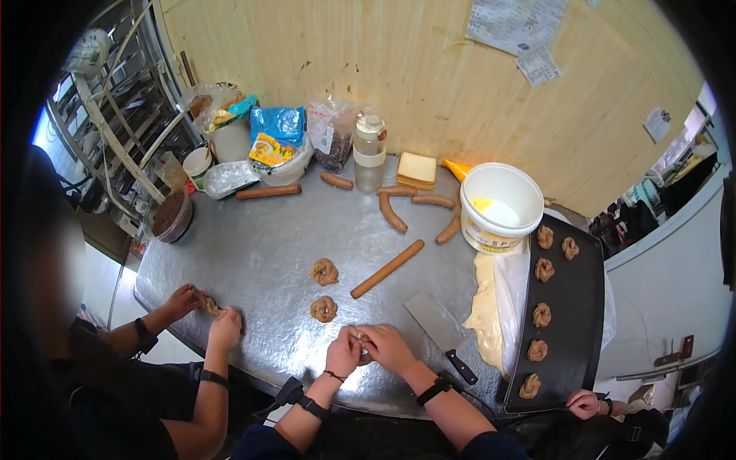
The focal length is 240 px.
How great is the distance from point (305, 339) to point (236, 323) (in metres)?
0.19

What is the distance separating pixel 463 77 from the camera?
1.602ft

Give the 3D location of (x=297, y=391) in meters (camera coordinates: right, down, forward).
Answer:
(-0.162, 0.314, 0.364)

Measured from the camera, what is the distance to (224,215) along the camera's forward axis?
0.67 m

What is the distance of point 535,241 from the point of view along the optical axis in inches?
23.66

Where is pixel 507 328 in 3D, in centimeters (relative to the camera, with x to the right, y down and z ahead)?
(33.5, 25.3, 51.8)

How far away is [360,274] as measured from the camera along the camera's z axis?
613mm

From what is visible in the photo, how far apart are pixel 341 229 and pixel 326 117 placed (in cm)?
34.3

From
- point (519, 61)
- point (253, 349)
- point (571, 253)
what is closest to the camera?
point (519, 61)

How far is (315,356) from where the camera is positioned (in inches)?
20.33

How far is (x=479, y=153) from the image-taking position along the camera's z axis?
72.1cm

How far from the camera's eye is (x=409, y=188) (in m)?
0.73

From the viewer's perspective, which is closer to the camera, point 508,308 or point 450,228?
point 508,308

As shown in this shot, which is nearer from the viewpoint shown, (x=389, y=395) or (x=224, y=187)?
(x=389, y=395)

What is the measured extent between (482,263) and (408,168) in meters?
0.38

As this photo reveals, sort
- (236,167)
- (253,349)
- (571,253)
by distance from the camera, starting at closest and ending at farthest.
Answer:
(253,349) → (571,253) → (236,167)

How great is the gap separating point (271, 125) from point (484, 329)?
89.2 cm

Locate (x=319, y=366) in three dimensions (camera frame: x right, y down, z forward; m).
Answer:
(-0.153, 0.338, 0.506)

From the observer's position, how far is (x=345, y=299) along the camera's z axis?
0.58 metres

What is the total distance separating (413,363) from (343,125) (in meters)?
0.68

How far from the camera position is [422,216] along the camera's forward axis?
0.71 metres

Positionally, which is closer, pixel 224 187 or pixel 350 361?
pixel 350 361

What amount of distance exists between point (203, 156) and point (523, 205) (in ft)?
3.62
